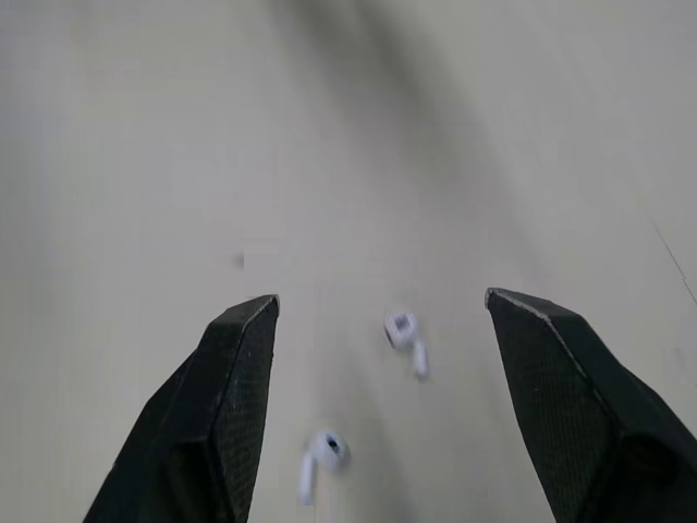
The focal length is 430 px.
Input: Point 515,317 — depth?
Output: It's about 8.8 centimeters away.
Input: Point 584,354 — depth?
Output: It's about 6.6 centimeters away.
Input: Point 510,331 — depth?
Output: It's about 9.2 centimeters away.
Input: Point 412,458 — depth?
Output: It's about 16.0 centimeters away.
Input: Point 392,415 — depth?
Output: It's about 16.5 centimeters away.
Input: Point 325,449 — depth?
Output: It's about 16.0 centimeters away.
